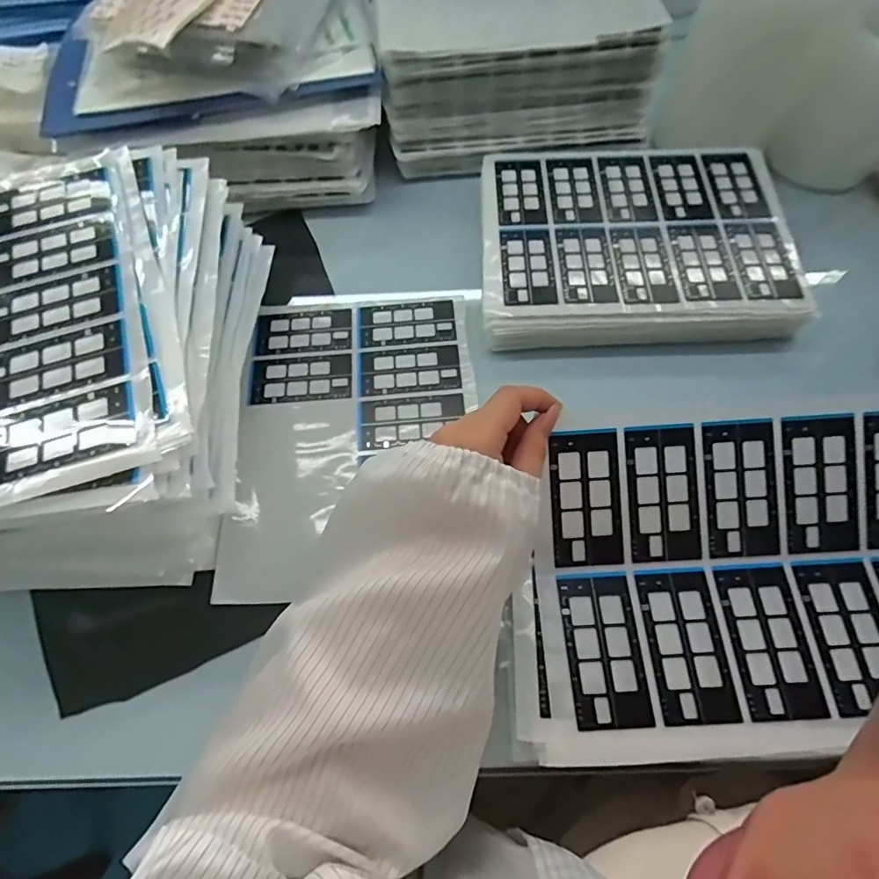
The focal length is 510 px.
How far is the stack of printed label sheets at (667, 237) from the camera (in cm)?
48.9
